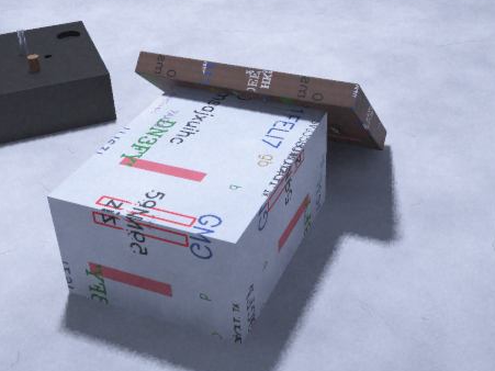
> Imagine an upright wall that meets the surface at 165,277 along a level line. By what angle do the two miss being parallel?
0°
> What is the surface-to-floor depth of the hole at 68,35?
0.4 cm
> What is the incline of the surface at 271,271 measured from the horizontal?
90°
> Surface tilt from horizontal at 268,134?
0°
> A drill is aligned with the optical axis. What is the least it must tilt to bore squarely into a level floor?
55°
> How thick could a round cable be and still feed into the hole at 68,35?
1.6 cm
